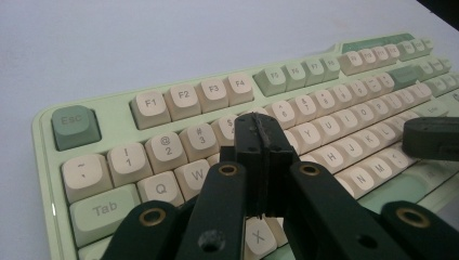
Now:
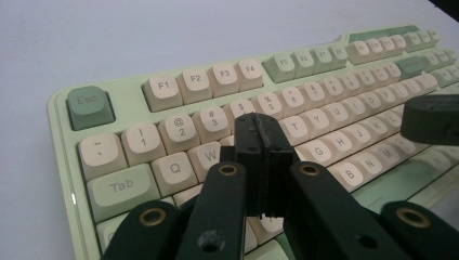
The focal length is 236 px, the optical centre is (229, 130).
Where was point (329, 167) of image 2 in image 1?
hidden
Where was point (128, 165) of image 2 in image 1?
[113, 186]
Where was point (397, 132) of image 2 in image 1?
[389, 146]
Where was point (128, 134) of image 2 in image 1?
[112, 155]
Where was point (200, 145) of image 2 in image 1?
[188, 164]
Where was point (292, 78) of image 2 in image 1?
[284, 91]
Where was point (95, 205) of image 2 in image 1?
[77, 230]
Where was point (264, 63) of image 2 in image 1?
[255, 76]
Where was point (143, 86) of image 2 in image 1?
[130, 102]
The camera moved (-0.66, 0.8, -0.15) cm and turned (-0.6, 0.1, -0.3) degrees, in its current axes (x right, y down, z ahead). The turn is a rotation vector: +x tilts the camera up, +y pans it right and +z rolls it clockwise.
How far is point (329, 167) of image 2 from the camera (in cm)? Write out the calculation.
In image 1: hidden, so can't triangulate
Depth ~ 13.6 cm
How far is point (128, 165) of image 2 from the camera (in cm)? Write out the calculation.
In image 1: (113, 186)
Lens distortion: small
Corrected for the turn = (113, 186) rotated by (0.6, -0.1, 0.3) degrees = (112, 183)
Disparity in y = 183 - 165 = 18 px
Pixels from centre = 183 - 130 = 53 px
Depth = (focal length * move down - pixels from centre * move ahead) / disparity = (236 * 0.8 - 53 * (-0.15)) / 18 = (188.8 - (-7.95)) / 18 = 196.75 / 18 = 10.9 cm
